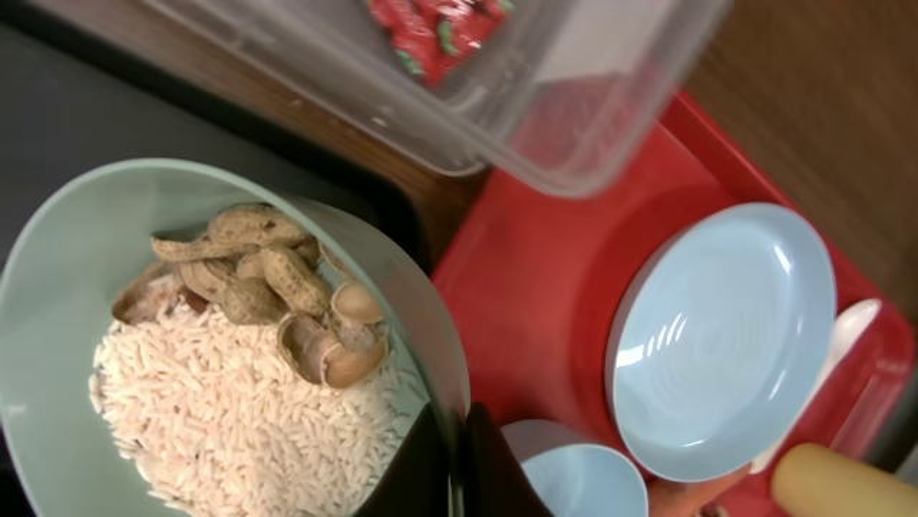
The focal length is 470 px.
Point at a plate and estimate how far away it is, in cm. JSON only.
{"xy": [722, 335], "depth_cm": 31.2}
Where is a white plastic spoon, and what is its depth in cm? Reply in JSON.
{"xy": [855, 318], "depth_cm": 34.3}
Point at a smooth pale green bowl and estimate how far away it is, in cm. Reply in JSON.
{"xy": [81, 250], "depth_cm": 11.1}
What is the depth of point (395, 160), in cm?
21.8
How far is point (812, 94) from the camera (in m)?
0.301
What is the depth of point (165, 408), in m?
0.128
